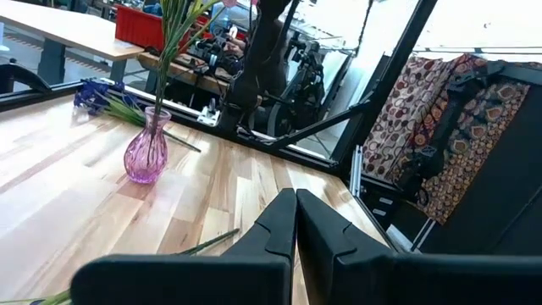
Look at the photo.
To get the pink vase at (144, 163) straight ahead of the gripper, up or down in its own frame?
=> The gripper should go down.
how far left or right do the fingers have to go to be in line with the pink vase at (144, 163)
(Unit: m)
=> Estimate: 0.202 meters left.
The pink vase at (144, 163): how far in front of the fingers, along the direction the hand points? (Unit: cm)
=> It's 28.0 centimeters.
